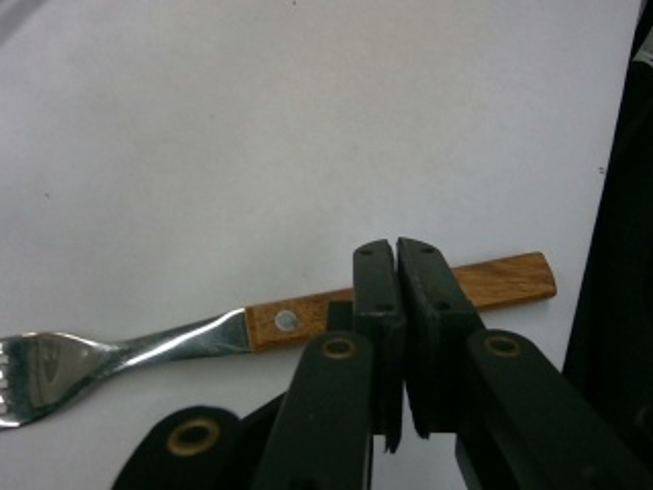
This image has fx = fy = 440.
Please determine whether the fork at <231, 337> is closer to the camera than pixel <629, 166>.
Yes.
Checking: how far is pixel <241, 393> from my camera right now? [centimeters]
12.8 cm.
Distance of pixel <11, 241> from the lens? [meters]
0.138 m.
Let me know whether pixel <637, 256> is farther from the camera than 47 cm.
No.
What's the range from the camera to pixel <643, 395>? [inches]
6.8 in.
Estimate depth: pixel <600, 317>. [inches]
7.4 in.
